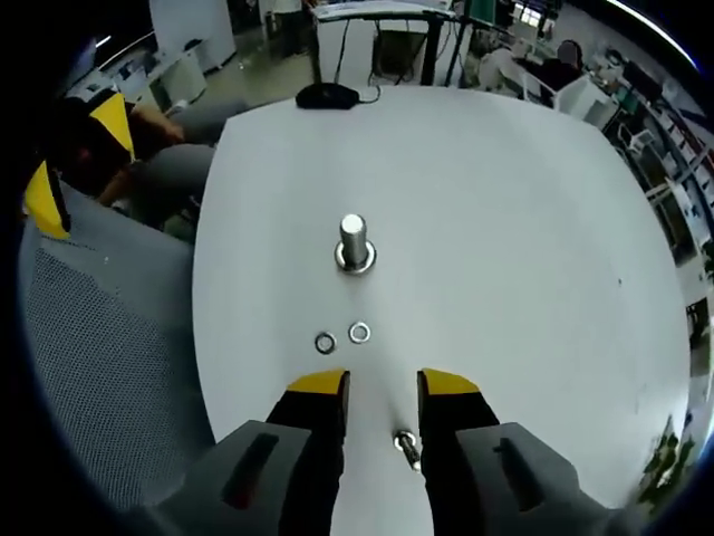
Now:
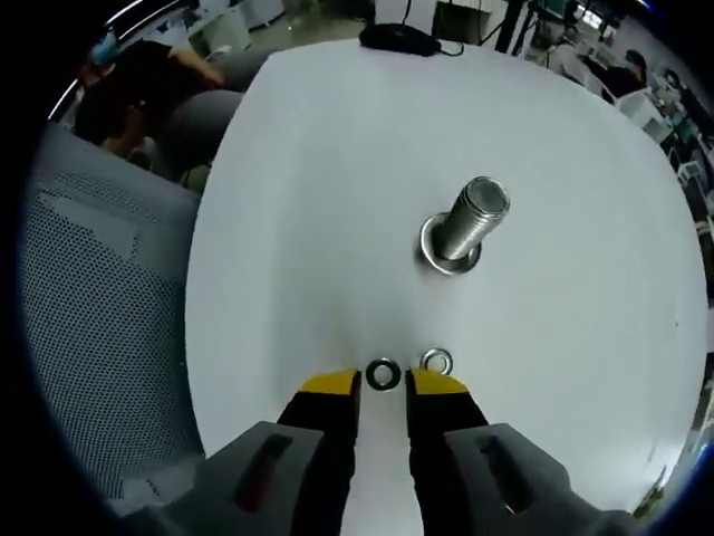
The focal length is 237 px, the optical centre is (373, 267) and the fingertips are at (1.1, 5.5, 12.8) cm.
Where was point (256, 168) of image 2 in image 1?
[229, 224]
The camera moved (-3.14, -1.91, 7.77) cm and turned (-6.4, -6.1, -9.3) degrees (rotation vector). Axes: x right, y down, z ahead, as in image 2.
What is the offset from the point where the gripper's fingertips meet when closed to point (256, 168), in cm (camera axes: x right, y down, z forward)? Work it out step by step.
In image 1: (229, 224)
Lens distortion: too large to triangulate
Depth ≈ 16.3 cm
Right of the camera ≈ -9.5 cm
Down from the camera ≈ -8.1 cm
Offset = (right, down, depth) − fingertips = (-9.5, -8.1, 16.3) − (1.1, 5.5, 12.8) = (-10.6, -13.6, 3.5) cm
Would the fingertips close on that exact spot? no
